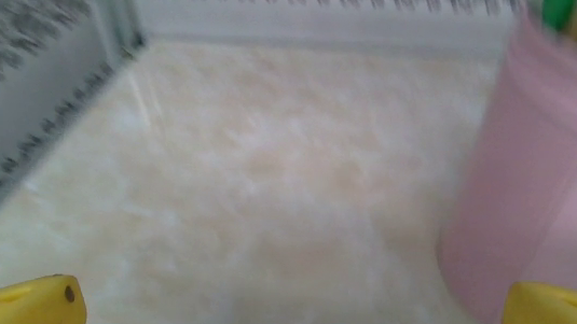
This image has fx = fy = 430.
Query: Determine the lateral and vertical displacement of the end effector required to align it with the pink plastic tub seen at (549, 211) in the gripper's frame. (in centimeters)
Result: 10.0 right and 2.3 down
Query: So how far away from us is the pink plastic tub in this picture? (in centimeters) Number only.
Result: 16.3
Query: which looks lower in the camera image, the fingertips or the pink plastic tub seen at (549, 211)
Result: the fingertips
